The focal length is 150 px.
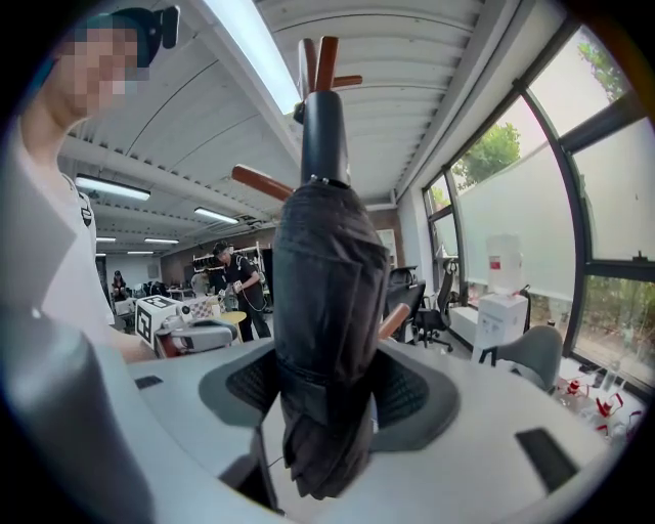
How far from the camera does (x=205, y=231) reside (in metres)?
4.21

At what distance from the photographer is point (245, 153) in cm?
179.0

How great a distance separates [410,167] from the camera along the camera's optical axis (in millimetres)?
2447

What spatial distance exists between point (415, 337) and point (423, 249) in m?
2.23

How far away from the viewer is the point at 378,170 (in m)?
2.70

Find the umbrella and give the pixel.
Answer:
(325,298)

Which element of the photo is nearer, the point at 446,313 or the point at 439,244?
the point at 446,313

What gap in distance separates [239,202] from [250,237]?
1650 millimetres

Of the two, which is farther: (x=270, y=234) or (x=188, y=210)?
(x=270, y=234)

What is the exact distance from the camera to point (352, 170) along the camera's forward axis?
2654 millimetres

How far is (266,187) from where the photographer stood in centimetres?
13.5

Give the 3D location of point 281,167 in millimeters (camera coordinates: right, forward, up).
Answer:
(-790, 2315, 1609)

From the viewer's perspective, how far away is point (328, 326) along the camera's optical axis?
61mm

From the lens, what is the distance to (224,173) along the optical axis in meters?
2.13

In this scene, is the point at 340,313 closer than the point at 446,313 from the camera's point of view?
Yes

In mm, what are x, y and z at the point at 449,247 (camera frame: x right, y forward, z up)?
(2223, 2412, 280)

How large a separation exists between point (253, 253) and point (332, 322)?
191.49 inches

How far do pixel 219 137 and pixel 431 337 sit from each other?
3.68 meters
